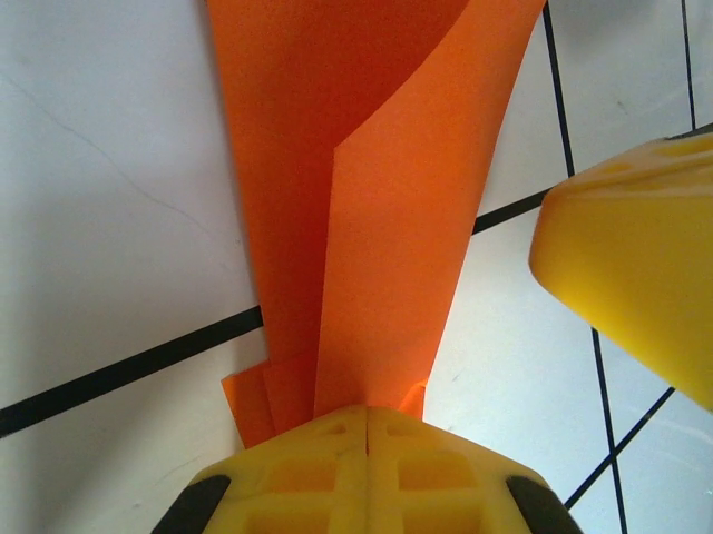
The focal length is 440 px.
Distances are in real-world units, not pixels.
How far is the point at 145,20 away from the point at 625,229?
0.082 m

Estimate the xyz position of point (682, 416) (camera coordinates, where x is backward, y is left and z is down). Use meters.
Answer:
(-0.194, -0.146, 0.065)

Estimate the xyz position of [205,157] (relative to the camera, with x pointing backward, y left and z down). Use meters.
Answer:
(-0.077, 0.026, -0.020)

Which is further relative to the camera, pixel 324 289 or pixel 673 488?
pixel 673 488

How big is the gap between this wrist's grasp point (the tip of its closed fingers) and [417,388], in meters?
0.018

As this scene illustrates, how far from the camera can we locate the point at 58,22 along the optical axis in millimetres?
64

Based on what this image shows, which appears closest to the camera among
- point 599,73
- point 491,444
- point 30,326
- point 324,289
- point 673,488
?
point 30,326

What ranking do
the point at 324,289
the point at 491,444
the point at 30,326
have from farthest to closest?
the point at 491,444, the point at 324,289, the point at 30,326

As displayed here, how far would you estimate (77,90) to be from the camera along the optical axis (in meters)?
0.066

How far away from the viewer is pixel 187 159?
7.5 cm

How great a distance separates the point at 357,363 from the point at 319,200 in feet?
0.112

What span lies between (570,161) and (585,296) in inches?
3.31

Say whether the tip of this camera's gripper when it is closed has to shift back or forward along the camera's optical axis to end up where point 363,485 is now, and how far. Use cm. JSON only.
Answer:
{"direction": "back", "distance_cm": 3.2}

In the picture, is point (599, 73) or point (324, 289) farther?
point (599, 73)

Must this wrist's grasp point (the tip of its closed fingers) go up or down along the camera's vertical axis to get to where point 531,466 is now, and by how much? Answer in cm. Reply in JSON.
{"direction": "down", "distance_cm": 2.6}

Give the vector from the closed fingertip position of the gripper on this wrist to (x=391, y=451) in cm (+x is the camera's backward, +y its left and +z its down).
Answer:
(2.2, -0.5, -0.5)

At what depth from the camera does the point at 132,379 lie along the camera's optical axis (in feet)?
0.235

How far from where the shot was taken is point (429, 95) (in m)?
0.098

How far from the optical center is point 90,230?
68 millimetres

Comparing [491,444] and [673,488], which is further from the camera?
[673,488]

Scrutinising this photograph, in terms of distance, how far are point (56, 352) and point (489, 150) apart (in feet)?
0.343

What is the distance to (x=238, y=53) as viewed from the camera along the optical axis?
7.7cm

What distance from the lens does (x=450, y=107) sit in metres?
0.103

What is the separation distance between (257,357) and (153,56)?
5.5cm

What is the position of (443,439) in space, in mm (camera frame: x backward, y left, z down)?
(-76, -15, 29)

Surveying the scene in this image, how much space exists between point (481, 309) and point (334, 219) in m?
0.053

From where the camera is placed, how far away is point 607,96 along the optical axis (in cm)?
14.9
